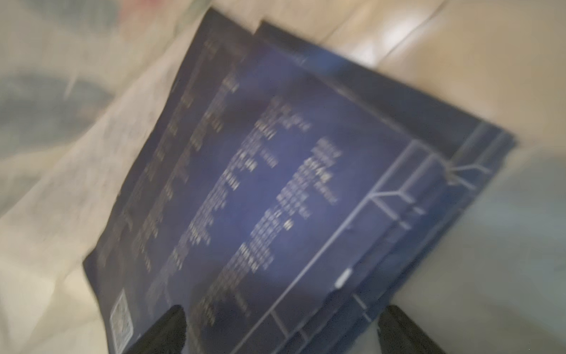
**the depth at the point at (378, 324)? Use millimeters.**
It's roughly 94 mm from the lens.

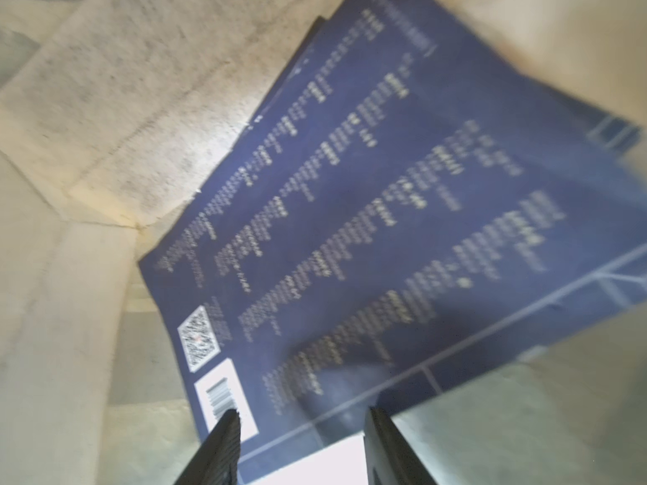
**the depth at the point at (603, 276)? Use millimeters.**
It's roughly 80 mm from the lens.

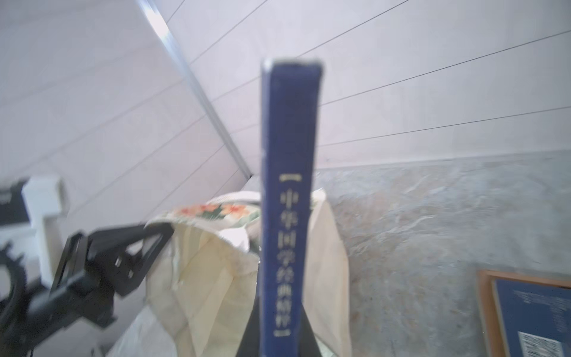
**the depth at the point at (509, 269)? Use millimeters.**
It's roughly 288 mm from the lens.

